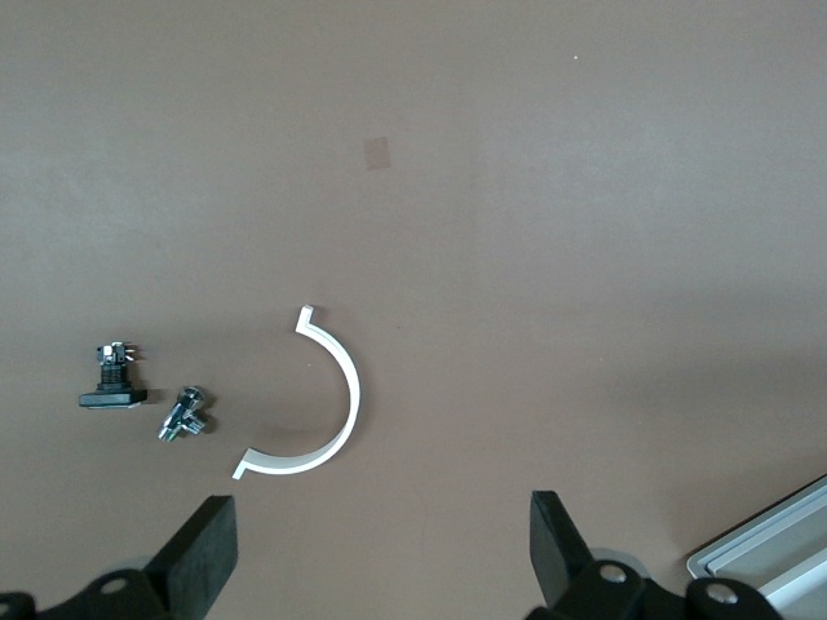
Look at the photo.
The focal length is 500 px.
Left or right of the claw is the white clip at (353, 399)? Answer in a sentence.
Aligning the TCP with the white clip at (353, 399) requires a shift to the left.
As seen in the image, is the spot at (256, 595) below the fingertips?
Yes.
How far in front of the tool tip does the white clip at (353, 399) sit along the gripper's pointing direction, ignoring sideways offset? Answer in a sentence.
The approach depth from the fingertips to the white clip at (353, 399) is about 35.2 cm.
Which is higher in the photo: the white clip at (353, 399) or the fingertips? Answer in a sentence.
The white clip at (353, 399) is higher in the photo.
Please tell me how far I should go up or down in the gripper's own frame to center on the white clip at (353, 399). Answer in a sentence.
The up/down offset of the white clip at (353, 399) from the tool axis, in the end effector's frame, is 5.6 cm down.
